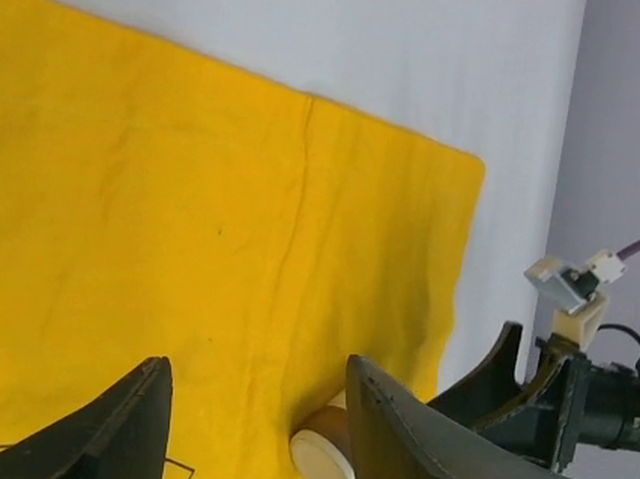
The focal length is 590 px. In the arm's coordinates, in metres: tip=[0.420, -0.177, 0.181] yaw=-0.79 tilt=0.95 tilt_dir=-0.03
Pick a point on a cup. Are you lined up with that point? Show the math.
Cup: pixel (323, 463)
Going straight down, the gripper lands at: (2, 271)
Error right in the picture ≈ 0.200 m
Error up in the picture ≈ -0.173 m
Picture right, in the arm's axes = (cos(yaw), sin(yaw)) = (cos(-0.79), sin(-0.79)) = (0.704, -0.710)
Picture up, in the arm's axes = (-sin(yaw), cos(yaw)) = (0.710, 0.704)
Move = error right × picture right + error up × picture up = 0.200 × (0.704, -0.710) + (-0.173) × (0.710, 0.704) = (0.018, -0.264) m
New position = tip + move = (0.420, -0.177) + (0.018, -0.264) = (0.438, -0.441) m
Length of the move = √(0.018² + (-0.264)²) = 0.265 m
Lined up (within 0.02 m)? 0.265 ≥ 0.02, so no
